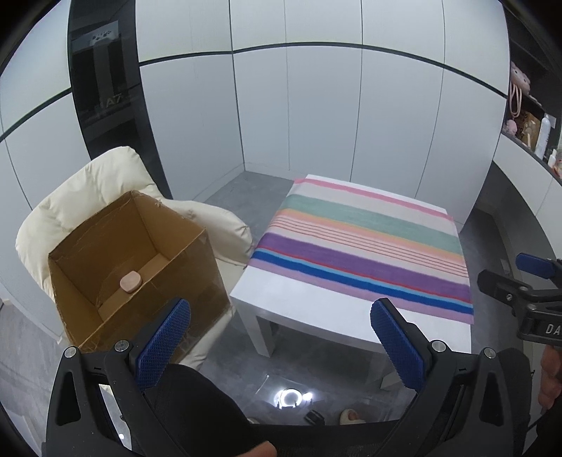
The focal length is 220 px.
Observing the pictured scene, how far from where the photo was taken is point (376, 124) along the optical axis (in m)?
1.055

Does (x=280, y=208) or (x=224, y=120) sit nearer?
(x=280, y=208)

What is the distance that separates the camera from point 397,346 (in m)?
0.072

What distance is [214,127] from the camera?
4.276 ft

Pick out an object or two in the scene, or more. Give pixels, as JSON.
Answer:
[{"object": "dark glass panel", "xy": [105, 102]}]

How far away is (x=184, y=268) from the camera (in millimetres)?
290

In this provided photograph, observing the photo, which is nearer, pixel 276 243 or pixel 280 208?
pixel 276 243

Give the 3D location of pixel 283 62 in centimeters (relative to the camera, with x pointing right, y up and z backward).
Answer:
(3.0, 109.7, -103.0)

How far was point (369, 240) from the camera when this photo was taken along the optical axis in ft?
1.680

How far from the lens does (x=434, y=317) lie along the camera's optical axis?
34.3cm

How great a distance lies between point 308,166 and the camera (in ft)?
4.880

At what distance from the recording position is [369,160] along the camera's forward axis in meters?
1.231

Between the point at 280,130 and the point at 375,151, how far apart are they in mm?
668

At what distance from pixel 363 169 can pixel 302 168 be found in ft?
1.474

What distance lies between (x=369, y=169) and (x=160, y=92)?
52.61 inches

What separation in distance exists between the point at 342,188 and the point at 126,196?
0.641m

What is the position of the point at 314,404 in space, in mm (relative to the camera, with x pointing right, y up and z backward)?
(125, -584, -580)

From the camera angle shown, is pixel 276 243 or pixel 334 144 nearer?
pixel 276 243
